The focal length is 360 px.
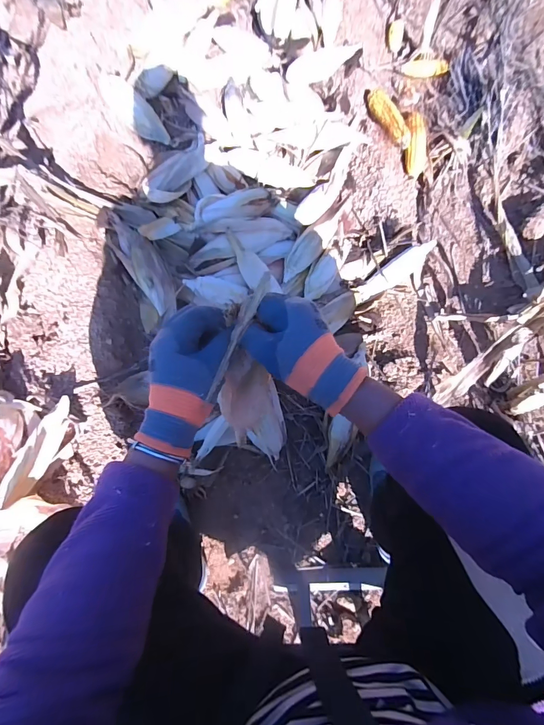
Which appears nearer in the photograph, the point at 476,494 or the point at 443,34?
the point at 476,494

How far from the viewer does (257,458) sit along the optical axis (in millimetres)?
778

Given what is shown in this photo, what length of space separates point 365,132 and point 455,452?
2.925ft

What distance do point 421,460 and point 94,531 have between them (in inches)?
10.34

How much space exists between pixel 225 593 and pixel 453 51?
1415 mm

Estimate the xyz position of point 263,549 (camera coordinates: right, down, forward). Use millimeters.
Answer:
(-18, 388, 754)

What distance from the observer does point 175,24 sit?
995mm

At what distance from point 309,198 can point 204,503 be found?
2.287ft

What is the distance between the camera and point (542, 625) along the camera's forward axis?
263mm

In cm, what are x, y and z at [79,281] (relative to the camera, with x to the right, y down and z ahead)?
(-41.8, -17.6, 79.3)

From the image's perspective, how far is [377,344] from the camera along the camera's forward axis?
0.812 meters

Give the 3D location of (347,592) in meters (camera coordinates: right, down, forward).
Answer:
(0.148, 0.451, 0.716)

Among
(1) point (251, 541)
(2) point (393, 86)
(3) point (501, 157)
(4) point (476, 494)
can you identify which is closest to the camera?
(4) point (476, 494)

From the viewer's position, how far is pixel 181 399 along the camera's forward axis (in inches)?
12.43

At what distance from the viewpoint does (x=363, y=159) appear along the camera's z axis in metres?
0.909

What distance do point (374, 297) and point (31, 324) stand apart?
0.789 m

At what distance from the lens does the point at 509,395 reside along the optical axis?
2.489 feet

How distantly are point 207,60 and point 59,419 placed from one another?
40.13 inches

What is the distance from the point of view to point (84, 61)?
943mm

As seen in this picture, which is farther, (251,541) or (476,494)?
(251,541)

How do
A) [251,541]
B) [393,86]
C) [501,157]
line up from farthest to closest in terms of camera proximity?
[393,86] → [501,157] → [251,541]

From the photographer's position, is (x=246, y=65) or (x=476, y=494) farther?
(x=246, y=65)

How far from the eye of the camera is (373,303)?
31.89 inches
